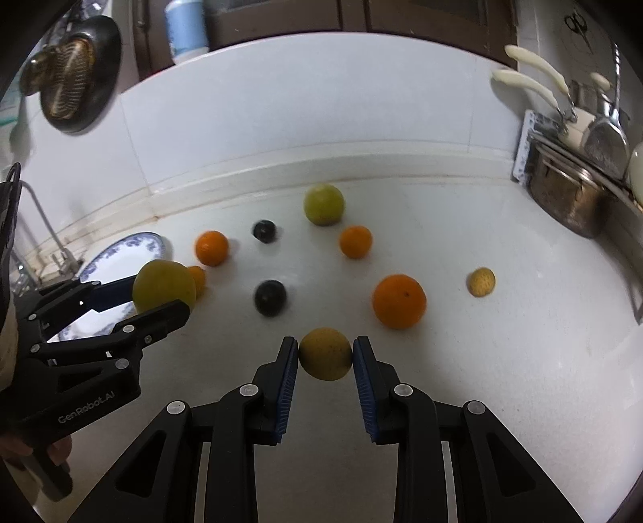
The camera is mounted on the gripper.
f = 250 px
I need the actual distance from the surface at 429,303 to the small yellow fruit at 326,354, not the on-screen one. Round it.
Approx. 13 cm.

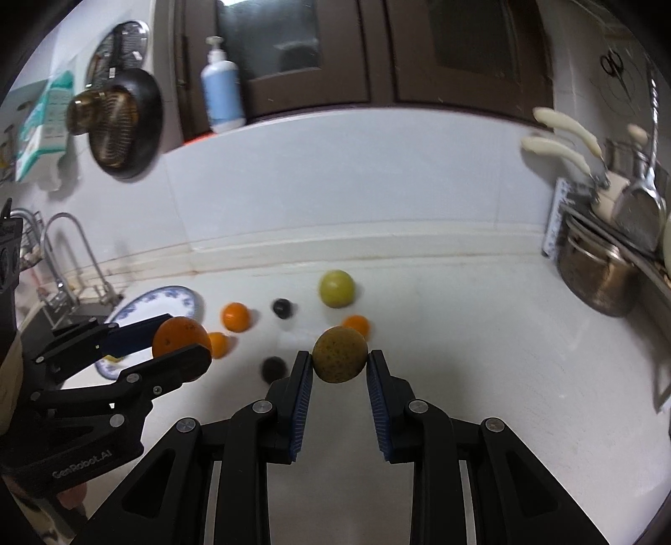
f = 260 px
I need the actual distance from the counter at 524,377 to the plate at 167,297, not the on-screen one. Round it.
Approx. 54 cm.

